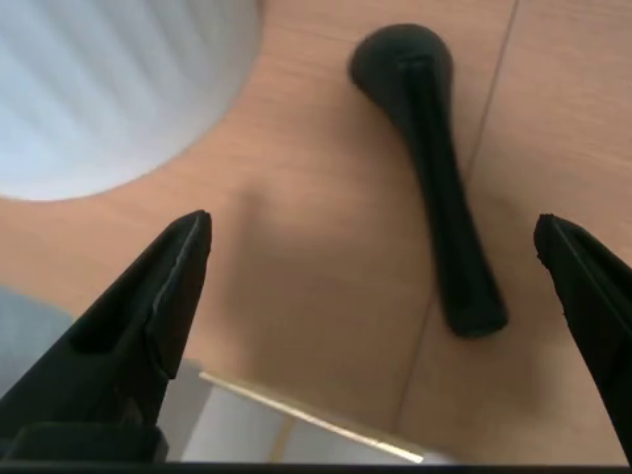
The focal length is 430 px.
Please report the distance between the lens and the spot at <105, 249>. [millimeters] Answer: 207 millimeters.
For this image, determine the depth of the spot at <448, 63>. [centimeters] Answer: 22.3 centimeters.
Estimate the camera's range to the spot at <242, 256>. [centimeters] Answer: 19.9 centimeters.
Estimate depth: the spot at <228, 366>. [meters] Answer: 0.183 meters.
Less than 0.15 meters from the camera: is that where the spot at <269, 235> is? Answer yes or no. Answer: No.
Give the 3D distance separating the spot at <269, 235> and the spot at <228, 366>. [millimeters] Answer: 60 millimeters.
